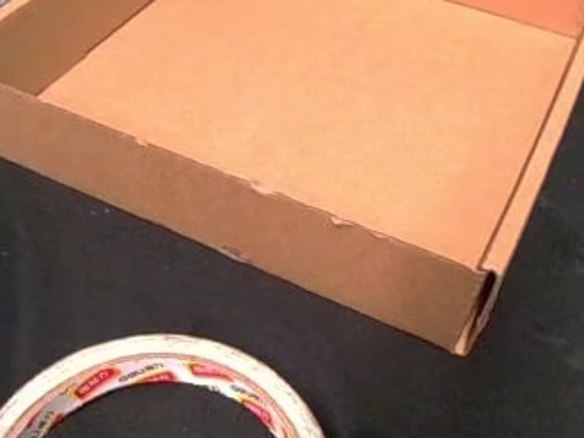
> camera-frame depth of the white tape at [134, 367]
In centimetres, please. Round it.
Around 19 cm.
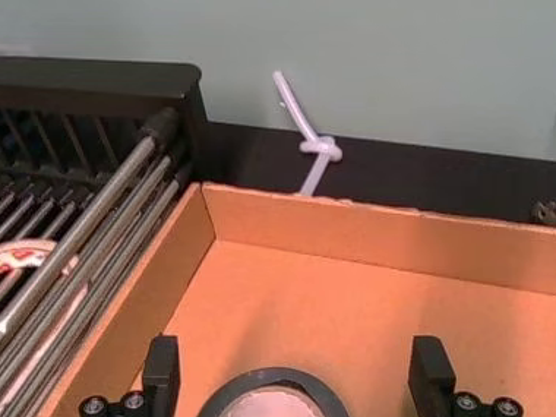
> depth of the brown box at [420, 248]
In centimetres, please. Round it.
Around 27 cm.
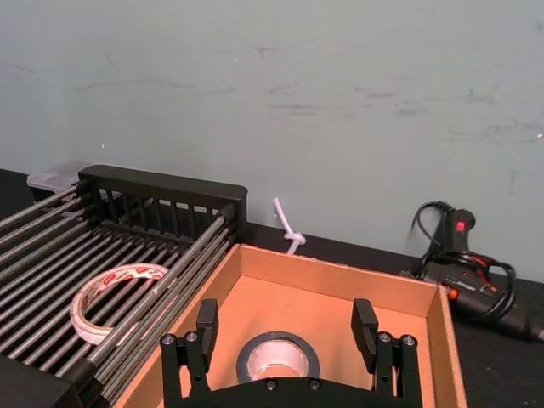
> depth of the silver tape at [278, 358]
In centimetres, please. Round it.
Around 26 cm.
